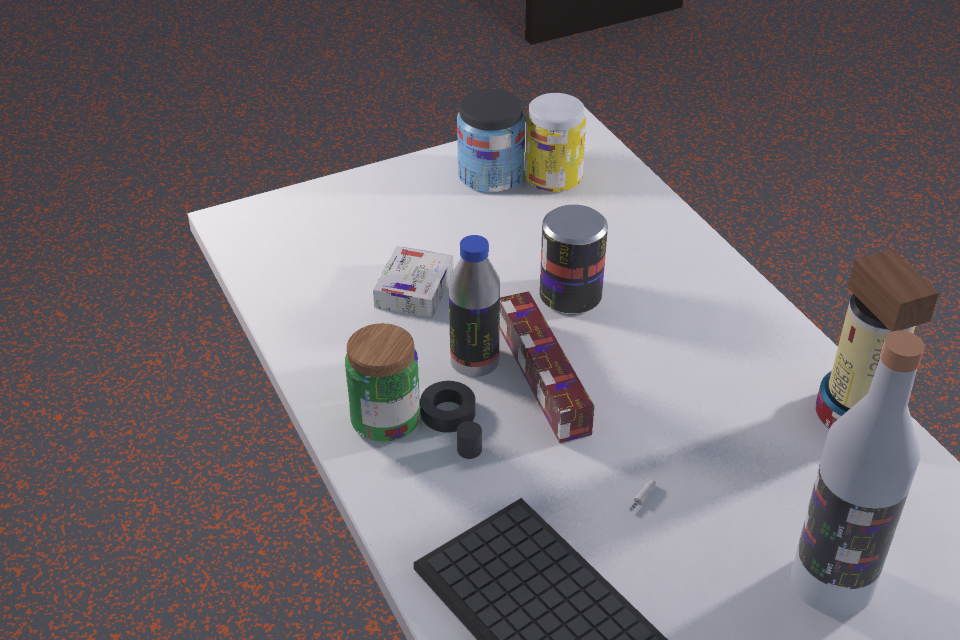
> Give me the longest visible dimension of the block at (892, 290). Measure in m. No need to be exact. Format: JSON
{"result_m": 0.1}
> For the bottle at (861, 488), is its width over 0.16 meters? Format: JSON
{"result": false}
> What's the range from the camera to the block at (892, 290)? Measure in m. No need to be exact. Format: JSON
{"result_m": 1.2}
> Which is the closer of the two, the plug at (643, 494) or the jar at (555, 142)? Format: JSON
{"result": "plug"}
